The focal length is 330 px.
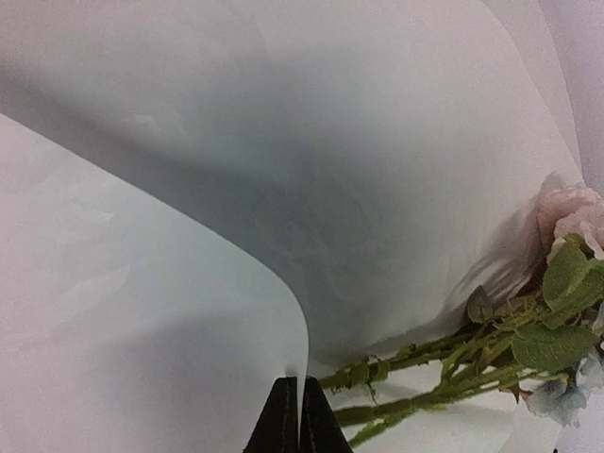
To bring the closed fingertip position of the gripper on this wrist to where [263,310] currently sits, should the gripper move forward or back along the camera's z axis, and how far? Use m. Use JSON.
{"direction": "forward", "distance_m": 0.041}

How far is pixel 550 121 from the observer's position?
0.224 m

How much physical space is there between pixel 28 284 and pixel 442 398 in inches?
7.27

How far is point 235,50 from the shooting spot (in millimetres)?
116

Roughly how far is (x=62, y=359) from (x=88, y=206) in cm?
6.4

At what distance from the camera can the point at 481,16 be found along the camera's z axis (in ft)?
0.584

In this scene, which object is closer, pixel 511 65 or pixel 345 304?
pixel 345 304

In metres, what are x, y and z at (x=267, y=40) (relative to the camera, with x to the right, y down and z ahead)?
(-0.012, -0.078, 0.120)

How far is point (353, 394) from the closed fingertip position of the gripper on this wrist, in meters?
0.067

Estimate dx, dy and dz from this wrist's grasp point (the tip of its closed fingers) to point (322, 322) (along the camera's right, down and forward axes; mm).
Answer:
(10, -9, 47)

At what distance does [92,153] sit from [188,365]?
92 mm

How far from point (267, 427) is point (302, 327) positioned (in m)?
0.074

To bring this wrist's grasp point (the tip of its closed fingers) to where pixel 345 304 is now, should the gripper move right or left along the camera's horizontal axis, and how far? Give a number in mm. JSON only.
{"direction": "right", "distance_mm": 21}

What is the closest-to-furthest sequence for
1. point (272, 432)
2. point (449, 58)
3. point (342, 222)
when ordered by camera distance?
point (272, 432) < point (342, 222) < point (449, 58)

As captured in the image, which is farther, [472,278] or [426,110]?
[472,278]

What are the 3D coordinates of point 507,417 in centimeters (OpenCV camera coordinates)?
(20.9, 18.8, 23.5)

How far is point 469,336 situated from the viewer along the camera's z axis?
16.1 centimetres

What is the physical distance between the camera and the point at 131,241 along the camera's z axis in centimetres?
11.3

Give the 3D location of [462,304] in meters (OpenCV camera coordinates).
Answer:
(0.104, 0.048, 0.179)

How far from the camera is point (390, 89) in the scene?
0.146 m

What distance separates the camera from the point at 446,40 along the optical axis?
0.162m

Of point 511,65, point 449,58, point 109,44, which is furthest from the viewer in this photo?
point 511,65

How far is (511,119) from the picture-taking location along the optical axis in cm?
19.2

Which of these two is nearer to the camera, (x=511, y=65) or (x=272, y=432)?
(x=272, y=432)

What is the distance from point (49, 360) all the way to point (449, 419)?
0.248 metres

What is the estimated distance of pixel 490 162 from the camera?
18.1cm

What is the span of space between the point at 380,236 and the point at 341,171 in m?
0.037
